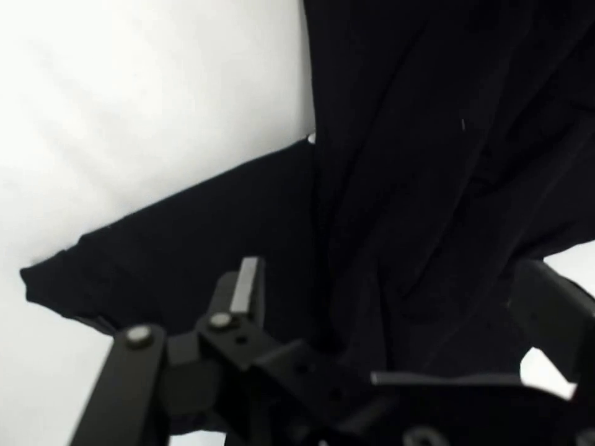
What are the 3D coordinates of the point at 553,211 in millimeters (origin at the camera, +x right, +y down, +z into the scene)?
(176, -8, 312)

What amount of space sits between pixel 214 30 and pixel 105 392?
206mm

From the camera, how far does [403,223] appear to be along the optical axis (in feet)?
0.932

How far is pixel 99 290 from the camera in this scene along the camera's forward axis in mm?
297

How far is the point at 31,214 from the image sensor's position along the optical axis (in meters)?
0.282

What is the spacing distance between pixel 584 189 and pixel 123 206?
30.3 centimetres

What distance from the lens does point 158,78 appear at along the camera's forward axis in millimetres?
253

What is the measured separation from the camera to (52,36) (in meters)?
0.239

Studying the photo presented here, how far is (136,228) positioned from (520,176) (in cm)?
24.1

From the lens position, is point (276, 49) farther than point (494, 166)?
No

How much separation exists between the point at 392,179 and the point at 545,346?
0.502 feet

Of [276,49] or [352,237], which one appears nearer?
[276,49]

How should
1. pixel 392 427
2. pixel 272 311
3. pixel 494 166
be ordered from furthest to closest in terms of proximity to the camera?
pixel 272 311 > pixel 494 166 > pixel 392 427

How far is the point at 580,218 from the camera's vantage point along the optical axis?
31.4 centimetres

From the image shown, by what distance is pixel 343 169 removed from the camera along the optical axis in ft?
0.904

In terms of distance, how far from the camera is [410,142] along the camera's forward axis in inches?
10.35

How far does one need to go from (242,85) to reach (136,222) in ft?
0.353

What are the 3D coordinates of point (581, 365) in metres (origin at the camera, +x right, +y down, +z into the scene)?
(0.060, 0.030, 0.095)

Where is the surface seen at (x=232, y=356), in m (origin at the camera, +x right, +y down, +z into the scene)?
(-0.015, 0.030, 0.104)

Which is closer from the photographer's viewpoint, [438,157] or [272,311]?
[438,157]

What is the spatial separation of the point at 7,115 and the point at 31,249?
0.286 feet

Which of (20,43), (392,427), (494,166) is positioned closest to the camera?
(392,427)

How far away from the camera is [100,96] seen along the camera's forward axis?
0.836ft
